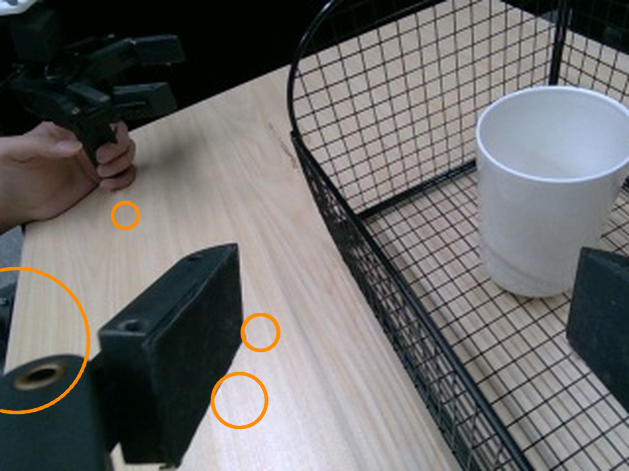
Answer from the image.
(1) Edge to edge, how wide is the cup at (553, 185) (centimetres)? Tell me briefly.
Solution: Close to 6.6 cm.
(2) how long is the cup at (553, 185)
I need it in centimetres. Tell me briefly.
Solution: Roughly 11.3 cm.
